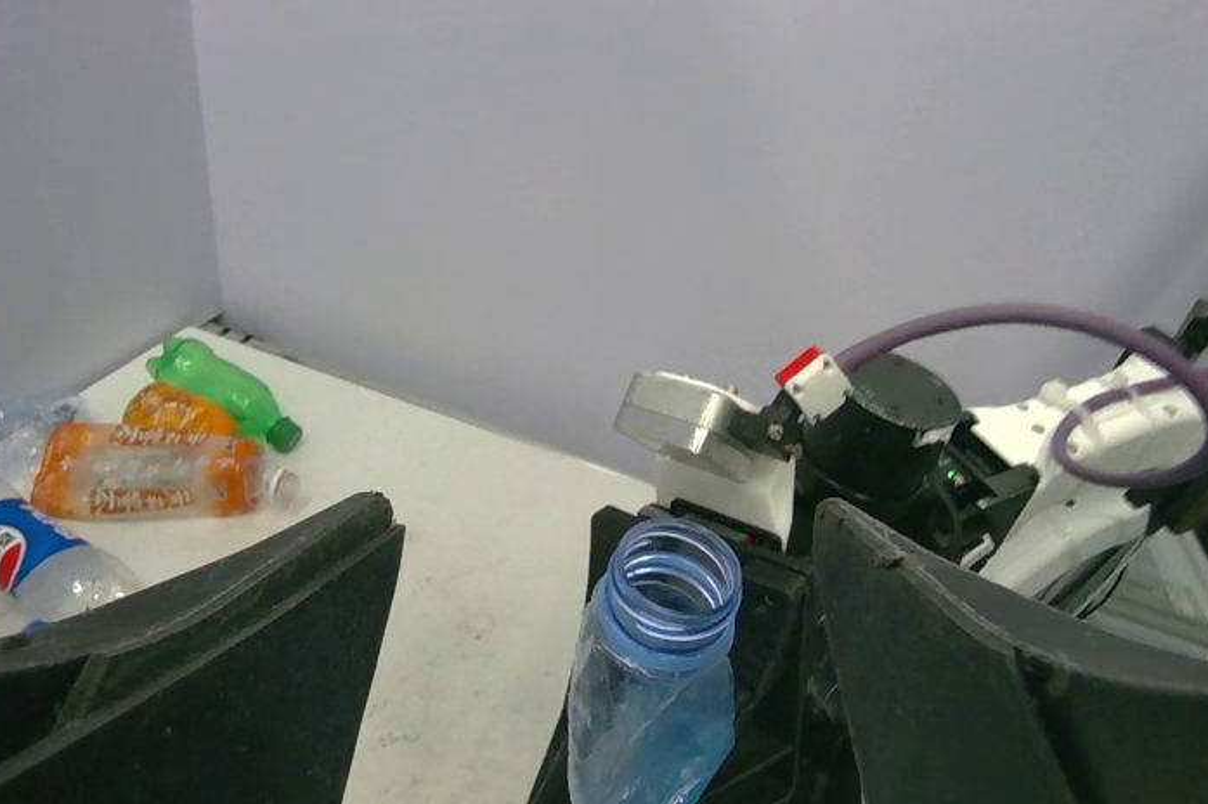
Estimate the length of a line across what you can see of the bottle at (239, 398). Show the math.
Physical span ≈ 15.9 cm
Opposite edges: (164, 351), (300, 437)
Span in the image = √((300 − 164)² + (437 − 351)²) = 161 px
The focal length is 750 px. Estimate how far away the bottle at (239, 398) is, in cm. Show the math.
Depth = focal length × physical span ÷ span in the image = 750 × 15.9 ÷ 161 = 74.1 cm
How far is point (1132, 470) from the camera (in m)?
0.44
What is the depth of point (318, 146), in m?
0.78
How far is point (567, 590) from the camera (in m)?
0.69
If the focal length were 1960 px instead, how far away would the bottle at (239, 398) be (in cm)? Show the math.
Depth = focal length × physical span ÷ span in the image = 1960 × 15.9 ÷ 161 = 193.6 cm
